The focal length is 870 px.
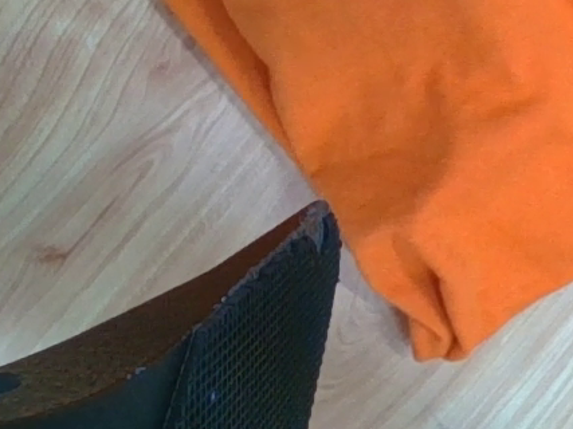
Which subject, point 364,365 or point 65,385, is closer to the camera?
point 65,385

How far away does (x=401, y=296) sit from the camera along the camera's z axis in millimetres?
285

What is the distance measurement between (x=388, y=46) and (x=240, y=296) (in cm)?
15.5

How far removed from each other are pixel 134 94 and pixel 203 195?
0.04 metres

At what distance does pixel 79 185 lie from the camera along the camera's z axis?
0.884 ft

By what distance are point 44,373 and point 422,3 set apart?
0.587 feet

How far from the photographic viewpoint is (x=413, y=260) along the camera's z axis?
0.28 metres

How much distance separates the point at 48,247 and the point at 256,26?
0.285ft

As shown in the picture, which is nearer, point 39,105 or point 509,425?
point 39,105

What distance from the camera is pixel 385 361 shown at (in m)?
0.31

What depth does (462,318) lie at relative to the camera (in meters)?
0.29

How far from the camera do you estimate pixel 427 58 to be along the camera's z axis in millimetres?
250

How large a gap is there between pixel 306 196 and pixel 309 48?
5.7 centimetres

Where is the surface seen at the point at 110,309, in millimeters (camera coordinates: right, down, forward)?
(-49, 27, 282)

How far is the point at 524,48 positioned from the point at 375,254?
0.08 metres

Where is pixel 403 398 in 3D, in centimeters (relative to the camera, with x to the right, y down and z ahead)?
(4.2, 6.5, 31.8)

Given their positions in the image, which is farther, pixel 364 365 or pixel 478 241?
pixel 364 365

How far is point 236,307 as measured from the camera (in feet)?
0.35

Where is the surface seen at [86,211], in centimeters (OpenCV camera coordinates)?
(-5.4, -0.2, 27.2)

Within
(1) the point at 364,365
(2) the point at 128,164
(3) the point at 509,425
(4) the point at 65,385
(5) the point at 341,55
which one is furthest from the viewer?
(3) the point at 509,425

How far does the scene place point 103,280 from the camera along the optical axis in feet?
0.92

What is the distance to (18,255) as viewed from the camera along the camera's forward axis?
271mm

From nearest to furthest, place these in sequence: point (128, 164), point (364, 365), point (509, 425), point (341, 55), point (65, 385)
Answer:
point (65, 385) < point (341, 55) < point (128, 164) < point (364, 365) < point (509, 425)
